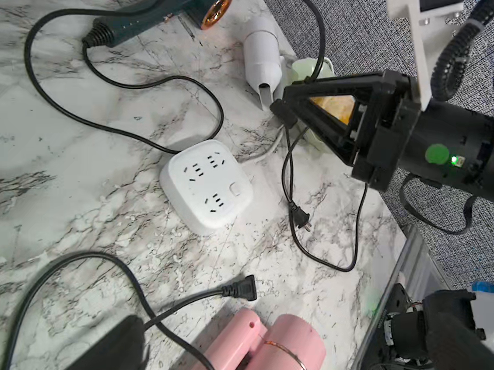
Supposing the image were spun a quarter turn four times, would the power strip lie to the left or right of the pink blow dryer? Left.
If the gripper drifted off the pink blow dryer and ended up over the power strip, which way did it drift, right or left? Left.
